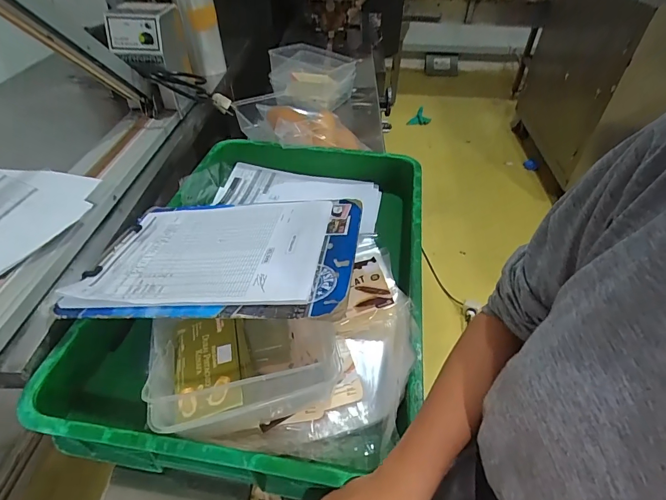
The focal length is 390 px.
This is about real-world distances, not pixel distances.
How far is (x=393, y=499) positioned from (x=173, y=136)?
69.0cm

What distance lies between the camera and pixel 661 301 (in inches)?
7.73

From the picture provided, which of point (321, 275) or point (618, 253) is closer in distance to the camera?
point (618, 253)

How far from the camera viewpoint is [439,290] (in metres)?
1.678

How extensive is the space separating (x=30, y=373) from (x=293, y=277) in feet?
0.999

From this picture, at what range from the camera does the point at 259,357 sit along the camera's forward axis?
1.591 feet

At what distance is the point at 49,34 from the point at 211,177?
32.3cm

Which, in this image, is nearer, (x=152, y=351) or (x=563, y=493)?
(x=563, y=493)

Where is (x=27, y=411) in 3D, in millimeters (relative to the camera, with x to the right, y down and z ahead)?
(-312, 165, 396)

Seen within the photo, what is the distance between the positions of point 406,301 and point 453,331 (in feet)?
4.003

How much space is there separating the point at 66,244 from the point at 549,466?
1.918ft

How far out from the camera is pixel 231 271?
0.458 m

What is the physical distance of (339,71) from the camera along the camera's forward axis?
3.355 feet

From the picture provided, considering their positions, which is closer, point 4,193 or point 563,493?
point 563,493

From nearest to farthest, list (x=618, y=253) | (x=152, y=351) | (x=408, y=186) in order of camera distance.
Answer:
(x=618, y=253)
(x=152, y=351)
(x=408, y=186)

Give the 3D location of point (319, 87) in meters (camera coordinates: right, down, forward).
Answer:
(-0.037, -0.459, 1.096)

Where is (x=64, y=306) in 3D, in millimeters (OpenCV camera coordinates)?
(-310, 66, 448)

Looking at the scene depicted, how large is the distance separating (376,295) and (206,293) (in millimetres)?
216

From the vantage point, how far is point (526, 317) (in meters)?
0.343

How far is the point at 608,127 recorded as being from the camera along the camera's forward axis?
5.634 feet

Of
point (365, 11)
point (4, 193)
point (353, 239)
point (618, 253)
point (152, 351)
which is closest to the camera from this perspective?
point (618, 253)

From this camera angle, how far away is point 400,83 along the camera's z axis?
270.2cm

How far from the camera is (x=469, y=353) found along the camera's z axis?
0.380 metres
